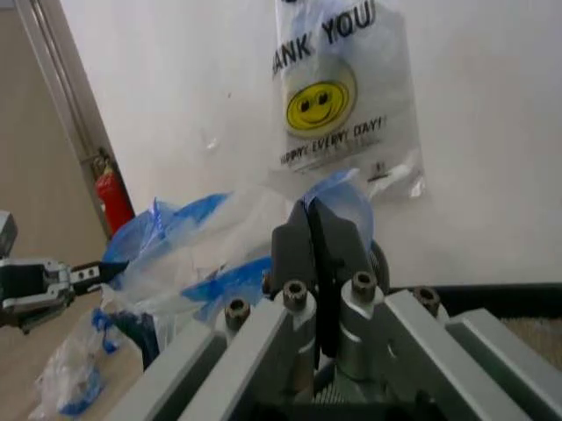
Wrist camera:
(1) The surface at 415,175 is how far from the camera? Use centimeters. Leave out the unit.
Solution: 51.4
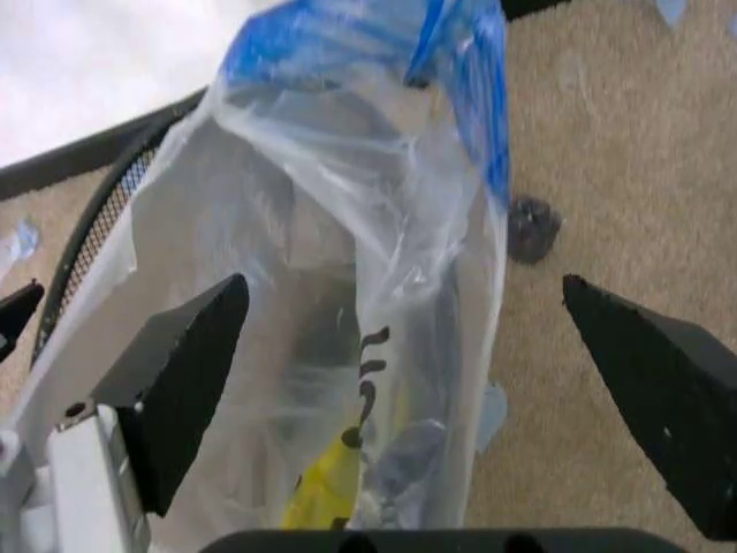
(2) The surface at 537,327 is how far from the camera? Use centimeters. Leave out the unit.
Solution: 39.6
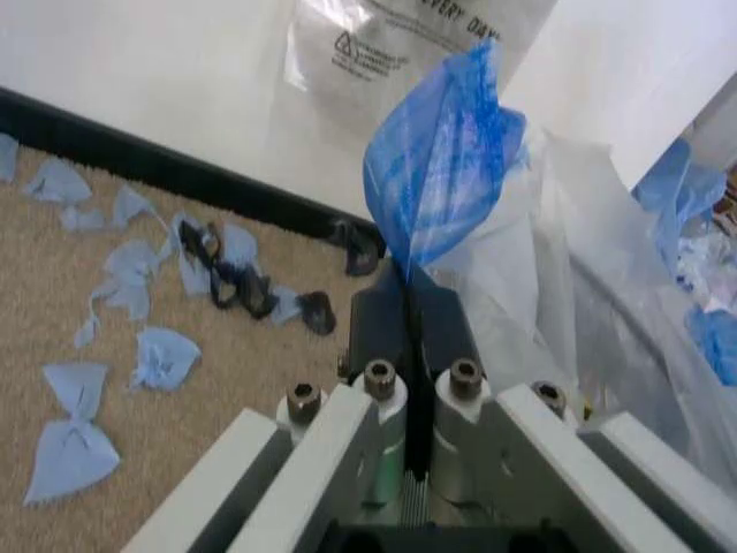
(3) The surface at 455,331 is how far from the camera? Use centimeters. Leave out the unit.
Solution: 10.3
